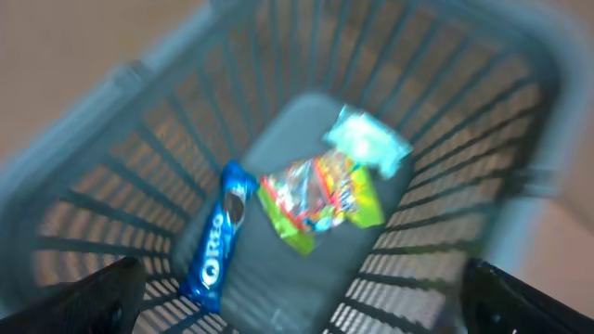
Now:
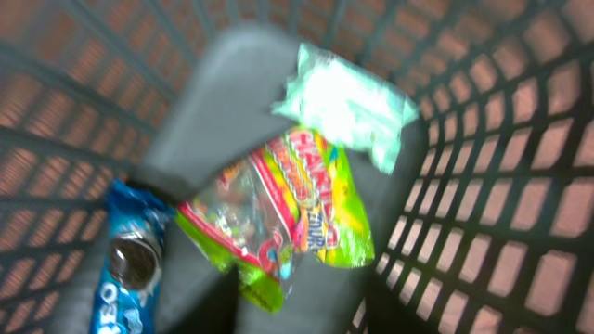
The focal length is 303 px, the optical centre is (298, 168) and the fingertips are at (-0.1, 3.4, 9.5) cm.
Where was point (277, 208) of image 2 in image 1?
[320, 185]
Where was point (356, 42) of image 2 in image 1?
[377, 104]
